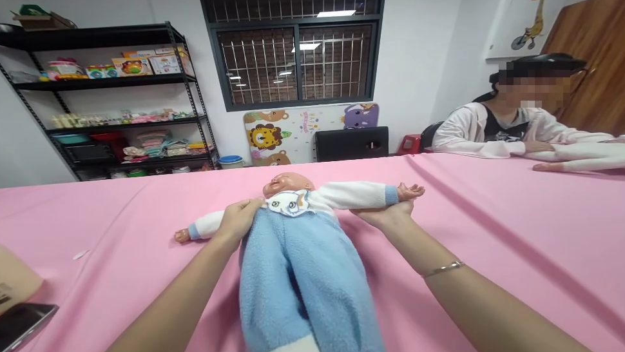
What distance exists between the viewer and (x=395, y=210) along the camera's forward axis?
368 millimetres

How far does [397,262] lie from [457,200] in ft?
1.084

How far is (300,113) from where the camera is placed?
7.369 ft

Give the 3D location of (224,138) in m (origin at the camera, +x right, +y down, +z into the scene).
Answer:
(-1.018, -0.569, 2.201)

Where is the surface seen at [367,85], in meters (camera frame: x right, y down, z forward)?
(0.608, -1.379, 2.422)

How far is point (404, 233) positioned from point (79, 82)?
2912mm

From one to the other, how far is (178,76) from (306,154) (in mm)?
1586

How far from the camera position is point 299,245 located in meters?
0.302

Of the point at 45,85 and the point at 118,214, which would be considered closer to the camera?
the point at 118,214

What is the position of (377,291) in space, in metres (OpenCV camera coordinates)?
(0.090, 0.221, 0.329)

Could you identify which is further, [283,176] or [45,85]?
[45,85]

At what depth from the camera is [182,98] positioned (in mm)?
1925

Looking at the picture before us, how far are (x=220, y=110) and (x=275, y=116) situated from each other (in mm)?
593

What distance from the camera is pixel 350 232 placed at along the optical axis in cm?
44.9

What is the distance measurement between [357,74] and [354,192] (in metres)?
2.837

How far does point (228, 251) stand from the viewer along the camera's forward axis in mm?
277

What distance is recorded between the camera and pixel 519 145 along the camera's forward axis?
0.986 m

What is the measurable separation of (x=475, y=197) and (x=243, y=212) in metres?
0.606

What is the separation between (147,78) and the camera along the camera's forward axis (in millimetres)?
1568

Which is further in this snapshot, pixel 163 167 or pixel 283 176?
pixel 163 167

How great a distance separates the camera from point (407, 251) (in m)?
0.317
